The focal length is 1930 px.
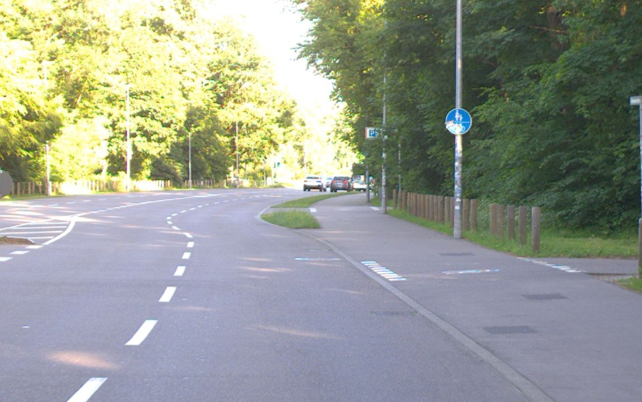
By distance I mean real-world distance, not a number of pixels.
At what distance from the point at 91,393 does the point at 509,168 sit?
42.2 metres

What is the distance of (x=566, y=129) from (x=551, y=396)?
1303 inches

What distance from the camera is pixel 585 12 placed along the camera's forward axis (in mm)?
46816

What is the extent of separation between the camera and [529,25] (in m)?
49.7

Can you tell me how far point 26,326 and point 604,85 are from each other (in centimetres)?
2443

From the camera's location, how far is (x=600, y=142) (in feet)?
147

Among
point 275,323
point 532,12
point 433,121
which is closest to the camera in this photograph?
point 275,323

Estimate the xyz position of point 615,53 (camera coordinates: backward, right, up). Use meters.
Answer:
(-42.04, 6.45, 3.20)

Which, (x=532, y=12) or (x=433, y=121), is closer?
(x=532, y=12)

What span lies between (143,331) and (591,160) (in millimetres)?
26318

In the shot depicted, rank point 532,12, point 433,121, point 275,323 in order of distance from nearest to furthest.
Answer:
point 275,323, point 532,12, point 433,121

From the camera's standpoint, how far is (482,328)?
20.0m

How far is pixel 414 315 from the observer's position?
73.3 feet

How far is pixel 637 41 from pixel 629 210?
3.85 m

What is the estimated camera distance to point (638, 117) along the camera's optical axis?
138 ft

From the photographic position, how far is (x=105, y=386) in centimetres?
1427

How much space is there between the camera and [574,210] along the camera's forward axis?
44.1m

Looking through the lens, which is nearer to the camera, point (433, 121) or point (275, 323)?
point (275, 323)

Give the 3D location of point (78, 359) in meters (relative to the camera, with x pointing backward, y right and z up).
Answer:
(-16.34, -2.05, -1.33)

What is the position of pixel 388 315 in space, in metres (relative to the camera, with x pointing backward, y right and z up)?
(-22.28, 0.79, -1.31)

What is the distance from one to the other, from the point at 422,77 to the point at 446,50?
5.77 feet

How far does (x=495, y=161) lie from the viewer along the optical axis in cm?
5445
